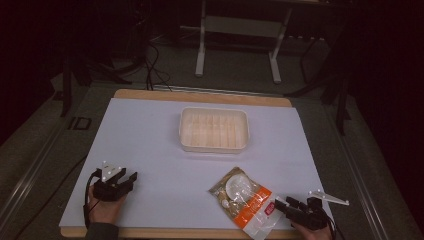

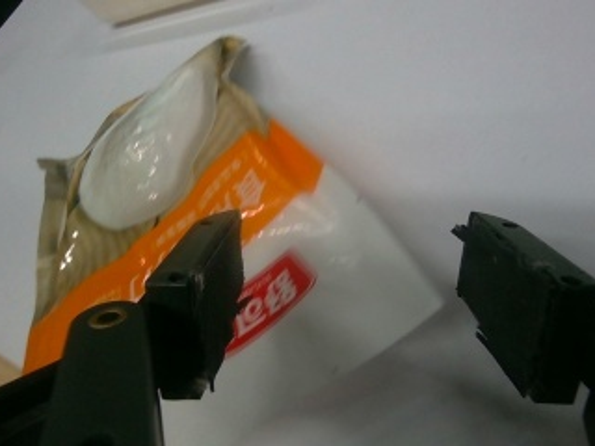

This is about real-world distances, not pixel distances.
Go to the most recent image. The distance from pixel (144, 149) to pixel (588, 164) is 17.8 centimetres.
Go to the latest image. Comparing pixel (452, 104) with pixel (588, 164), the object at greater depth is pixel (452, 104).
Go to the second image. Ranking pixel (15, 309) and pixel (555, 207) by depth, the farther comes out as pixel (15, 309).
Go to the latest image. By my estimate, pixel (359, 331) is 12.5 centimetres from the camera.
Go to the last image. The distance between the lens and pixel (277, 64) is 21.4 centimetres.
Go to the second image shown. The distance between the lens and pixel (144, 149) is 19.3 centimetres.
